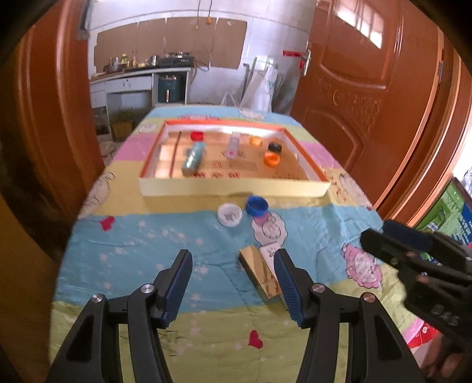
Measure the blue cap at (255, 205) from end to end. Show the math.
Physical span ≈ 3.0 cm
Endpoints: (246, 203), (267, 209)
Span in pixels = √((267 - 246)² + (209 - 203)²) = 22 px
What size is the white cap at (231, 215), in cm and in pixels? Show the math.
Physical span ≈ 3.1 cm
Endpoints: (217, 215), (242, 215)
Span in pixels = 242 - 217 = 25 px
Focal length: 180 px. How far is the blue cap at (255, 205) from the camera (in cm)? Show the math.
Depth = focal length × physical span / span in pixels = 180 × 3.0 / 22 = 24.5 cm
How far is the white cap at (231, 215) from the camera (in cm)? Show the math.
Depth = focal length × physical span / span in pixels = 180 × 3.1 / 25 = 22.3 cm
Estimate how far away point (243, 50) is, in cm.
148.3
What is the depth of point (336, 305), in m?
0.060
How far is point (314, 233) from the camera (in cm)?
23.4
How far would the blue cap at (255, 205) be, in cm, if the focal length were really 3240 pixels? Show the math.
Depth = focal length × physical span / span in pixels = 3240 × 3.0 / 22 = 441.8 cm
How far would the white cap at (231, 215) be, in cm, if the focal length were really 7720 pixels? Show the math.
Depth = focal length × physical span / span in pixels = 7720 × 3.1 / 25 = 957.3 cm
